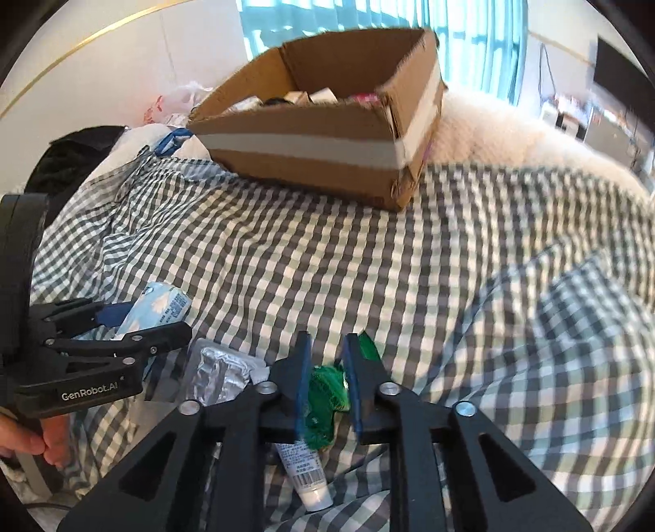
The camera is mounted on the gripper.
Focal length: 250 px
Input: Is a crumpled green packet in the frame? Answer yes or no.
Output: Yes
Input: Tell me whether point (264, 423) is closer to the camera than point (507, 278). Answer yes or no.
Output: Yes
Input: How much distance lies between the checked bedspread at (368, 265) and point (507, 356), point to point?
Output: Approx. 13.9 cm
Input: depth check: point (172, 434) vs point (361, 155), which is farther
Output: Point (361, 155)
Input: Between the white tube at (305, 471) and point (327, 173), which is nearer the lens?
Output: The white tube at (305, 471)
Input: At which pixel can you see the white blanket, and how far away, in cm?
Output: (511, 139), 22.0 cm
